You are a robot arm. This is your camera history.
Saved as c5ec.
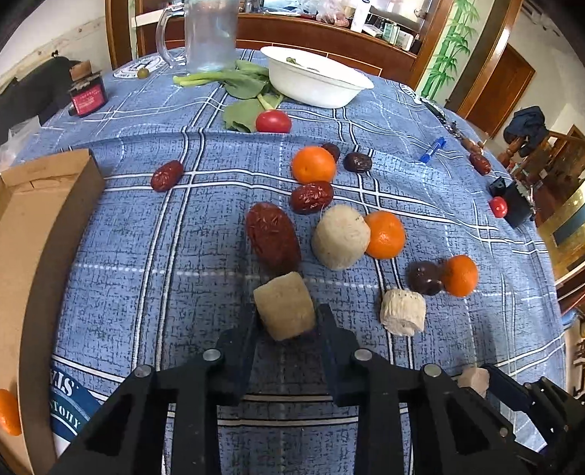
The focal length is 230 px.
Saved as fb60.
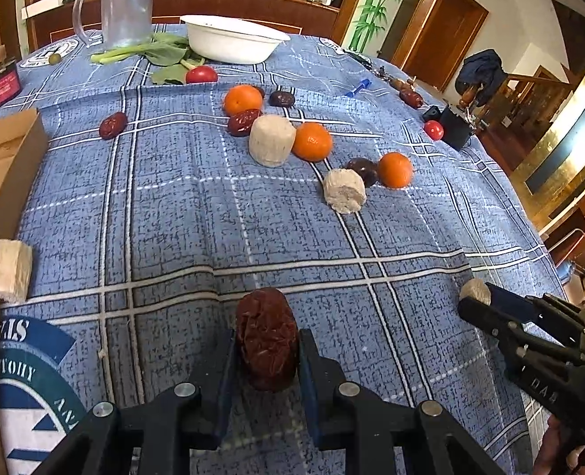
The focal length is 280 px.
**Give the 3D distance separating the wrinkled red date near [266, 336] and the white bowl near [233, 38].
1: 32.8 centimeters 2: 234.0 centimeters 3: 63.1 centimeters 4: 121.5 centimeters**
1: 32.8 centimeters

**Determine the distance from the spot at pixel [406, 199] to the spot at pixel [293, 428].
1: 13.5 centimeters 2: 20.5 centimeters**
2: 20.5 centimeters

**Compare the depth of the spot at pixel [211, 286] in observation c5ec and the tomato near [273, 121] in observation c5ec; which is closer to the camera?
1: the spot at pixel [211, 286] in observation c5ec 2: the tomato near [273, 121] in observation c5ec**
1: the spot at pixel [211, 286] in observation c5ec

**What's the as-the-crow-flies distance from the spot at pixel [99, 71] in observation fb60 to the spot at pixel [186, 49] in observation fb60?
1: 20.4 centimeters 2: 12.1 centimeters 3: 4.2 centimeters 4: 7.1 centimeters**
2: 12.1 centimeters

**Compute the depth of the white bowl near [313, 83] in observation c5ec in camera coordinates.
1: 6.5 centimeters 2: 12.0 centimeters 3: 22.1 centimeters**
3: 22.1 centimeters

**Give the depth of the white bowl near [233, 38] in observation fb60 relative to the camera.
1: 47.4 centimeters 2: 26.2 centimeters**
2: 26.2 centimeters

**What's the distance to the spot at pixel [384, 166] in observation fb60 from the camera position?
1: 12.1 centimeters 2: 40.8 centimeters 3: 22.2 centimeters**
3: 22.2 centimeters

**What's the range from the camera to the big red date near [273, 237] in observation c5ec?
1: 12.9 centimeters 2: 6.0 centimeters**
1: 12.9 centimeters

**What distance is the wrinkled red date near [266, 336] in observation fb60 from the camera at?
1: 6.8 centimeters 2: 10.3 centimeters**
2: 10.3 centimeters

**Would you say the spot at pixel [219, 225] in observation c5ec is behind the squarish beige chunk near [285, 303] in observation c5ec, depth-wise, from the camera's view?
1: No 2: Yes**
2: Yes

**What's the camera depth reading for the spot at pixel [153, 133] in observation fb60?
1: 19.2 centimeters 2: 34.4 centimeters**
1: 19.2 centimeters

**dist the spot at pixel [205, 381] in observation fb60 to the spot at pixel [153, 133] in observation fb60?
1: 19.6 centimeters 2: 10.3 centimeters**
1: 19.6 centimeters

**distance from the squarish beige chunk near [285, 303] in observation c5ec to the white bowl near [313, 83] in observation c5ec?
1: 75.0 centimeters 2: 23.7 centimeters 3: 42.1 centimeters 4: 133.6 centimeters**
2: 23.7 centimeters

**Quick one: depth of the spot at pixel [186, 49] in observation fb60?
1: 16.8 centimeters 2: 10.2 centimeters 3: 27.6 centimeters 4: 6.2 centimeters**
3: 27.6 centimeters

